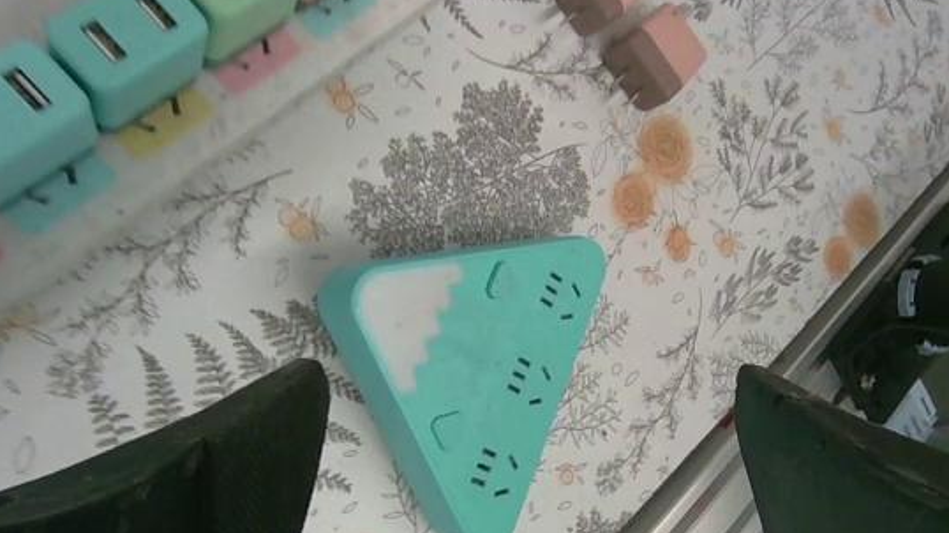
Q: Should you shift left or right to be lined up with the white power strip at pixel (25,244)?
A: Left
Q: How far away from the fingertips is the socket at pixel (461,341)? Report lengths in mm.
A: 136 millimeters
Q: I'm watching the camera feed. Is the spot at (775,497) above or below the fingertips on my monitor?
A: Below
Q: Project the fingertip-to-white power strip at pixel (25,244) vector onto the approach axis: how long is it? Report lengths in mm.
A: 71 millimeters
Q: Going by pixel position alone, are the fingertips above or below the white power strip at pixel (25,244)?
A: Below
